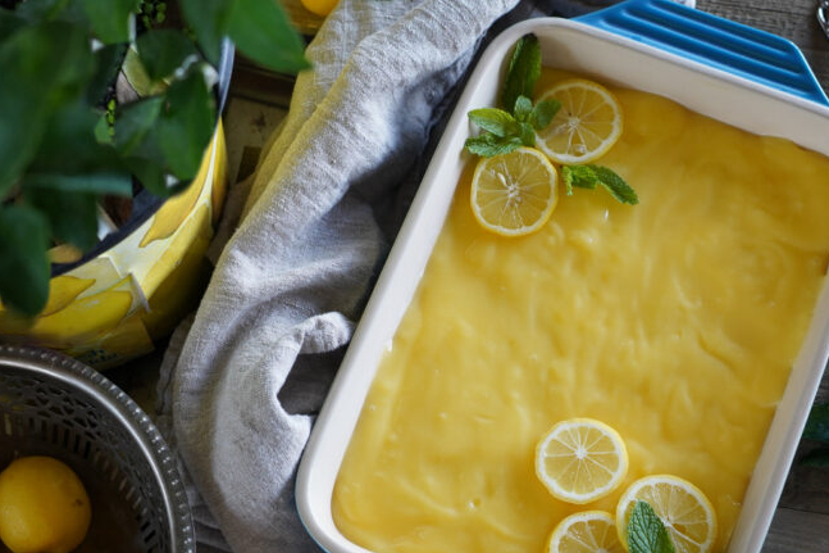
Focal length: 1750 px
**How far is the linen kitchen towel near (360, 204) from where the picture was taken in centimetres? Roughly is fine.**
112 centimeters.

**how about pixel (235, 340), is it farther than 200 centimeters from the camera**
Nope.

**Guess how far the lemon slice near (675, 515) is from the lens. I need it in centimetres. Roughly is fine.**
104 centimeters.

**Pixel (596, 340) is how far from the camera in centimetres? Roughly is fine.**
109 centimeters.

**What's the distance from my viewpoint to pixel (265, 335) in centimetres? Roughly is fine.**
106 centimeters.

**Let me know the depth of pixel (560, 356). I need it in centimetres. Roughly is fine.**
109 centimeters.

